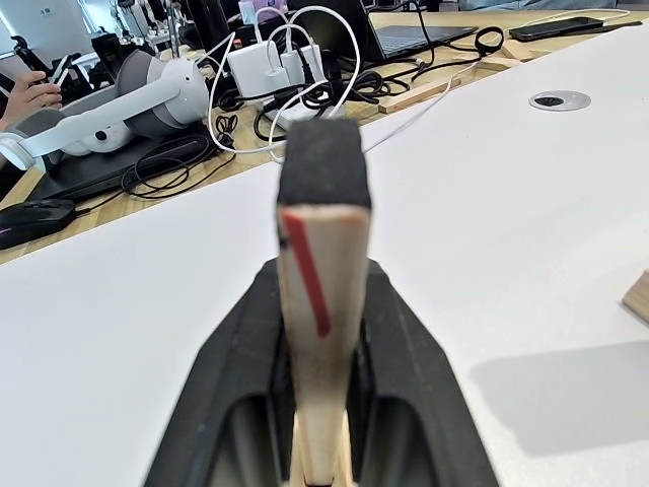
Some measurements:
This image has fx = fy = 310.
Assess if the spot at (637, 365) is at a larger distance from the camera than the spot at (264, 285).
Answer: yes
The spot at (350, 394): more than 2.7 centimetres from the lens or not?
Answer: yes
What depth would a depth sensor at the camera report for the spot at (513, 389)? [cm]
Answer: about 14.6 centimetres
Which is at a greater distance from the camera, the spot at (293, 377) or the spot at (368, 110)?
Answer: the spot at (368, 110)
How far would I have to move to get from the spot at (293, 377) to the spot at (513, 389) in a straight line? [cm]
Answer: about 13.2 centimetres
